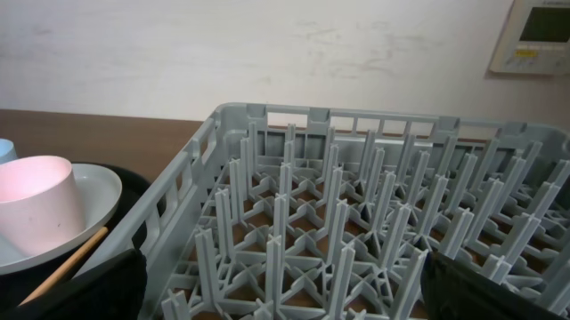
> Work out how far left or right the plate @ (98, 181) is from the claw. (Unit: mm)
left: 258mm
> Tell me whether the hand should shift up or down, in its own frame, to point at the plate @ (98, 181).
down
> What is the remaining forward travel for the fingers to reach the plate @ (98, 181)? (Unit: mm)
about 277mm
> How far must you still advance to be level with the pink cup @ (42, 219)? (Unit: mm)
about 152mm
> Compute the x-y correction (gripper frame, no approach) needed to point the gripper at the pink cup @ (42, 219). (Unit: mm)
left: 231mm and down: 95mm
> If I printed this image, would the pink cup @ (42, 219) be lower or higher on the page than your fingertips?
higher
